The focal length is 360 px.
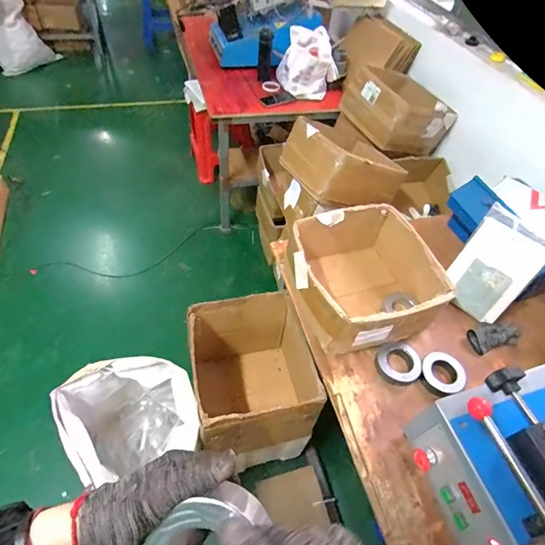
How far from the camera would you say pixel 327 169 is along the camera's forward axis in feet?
3.620

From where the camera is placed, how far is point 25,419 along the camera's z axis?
4.429 feet

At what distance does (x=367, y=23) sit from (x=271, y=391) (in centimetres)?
159.9

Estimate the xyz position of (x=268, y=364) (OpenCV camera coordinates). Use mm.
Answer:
(-14, 304, 1196)

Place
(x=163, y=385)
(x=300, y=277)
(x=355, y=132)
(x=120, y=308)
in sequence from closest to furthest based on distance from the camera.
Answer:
(x=300, y=277), (x=163, y=385), (x=355, y=132), (x=120, y=308)

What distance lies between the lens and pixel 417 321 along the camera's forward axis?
0.871 meters

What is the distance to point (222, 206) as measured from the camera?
6.548 ft

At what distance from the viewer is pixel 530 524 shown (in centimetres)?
53.7

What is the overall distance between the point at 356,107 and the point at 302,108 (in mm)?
304

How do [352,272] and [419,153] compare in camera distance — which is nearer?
[352,272]

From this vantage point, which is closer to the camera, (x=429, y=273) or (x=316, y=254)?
(x=429, y=273)

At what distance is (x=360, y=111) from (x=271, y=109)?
42.7 centimetres

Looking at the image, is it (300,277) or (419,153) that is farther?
(419,153)

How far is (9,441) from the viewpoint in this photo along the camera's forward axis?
4.293ft

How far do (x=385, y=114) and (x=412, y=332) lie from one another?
787 mm

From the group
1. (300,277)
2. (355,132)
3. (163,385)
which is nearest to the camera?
(300,277)

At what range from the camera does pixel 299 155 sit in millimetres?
1198

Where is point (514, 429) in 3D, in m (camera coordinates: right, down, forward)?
(0.401, 0.260, 0.602)

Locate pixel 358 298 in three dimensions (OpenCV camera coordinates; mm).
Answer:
(239, 72, 1002)

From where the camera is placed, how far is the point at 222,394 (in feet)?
3.490

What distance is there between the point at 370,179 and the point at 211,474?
3.477ft

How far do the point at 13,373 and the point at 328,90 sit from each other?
1.790 meters

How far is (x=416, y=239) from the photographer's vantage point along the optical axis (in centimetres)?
95.3
